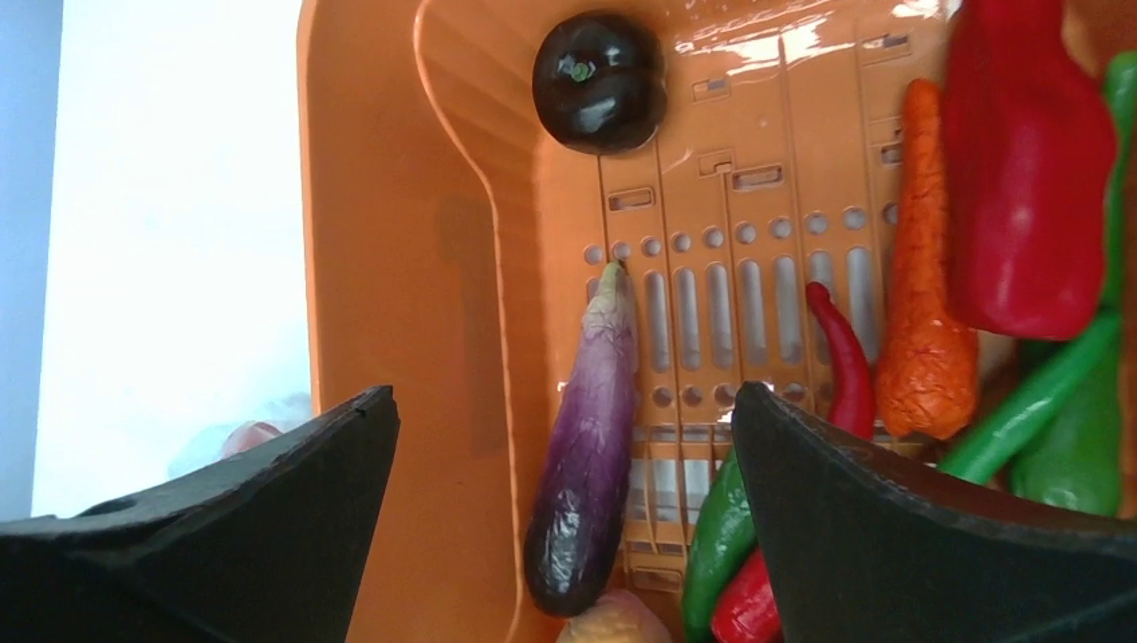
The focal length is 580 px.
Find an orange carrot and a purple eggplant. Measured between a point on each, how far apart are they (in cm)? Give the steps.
Orange carrot: pixel (925, 308), depth ≈ 21.6 cm
Purple eggplant: pixel (589, 429), depth ≈ 26.4 cm
Gap in the image plane ≈ 13.6 cm
Depth gap = 26.4 - 21.6 = 4.8 cm
Straight-line distance = sqrt(gap in the image plane^2 + depth gap^2) = sqrt(13.6^2 + 4.8^2) = 14.4 cm
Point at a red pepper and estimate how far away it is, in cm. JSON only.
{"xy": [1025, 173], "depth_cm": 18.4}
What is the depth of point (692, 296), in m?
0.287
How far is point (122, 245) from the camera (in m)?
0.549
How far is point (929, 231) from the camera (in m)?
0.218
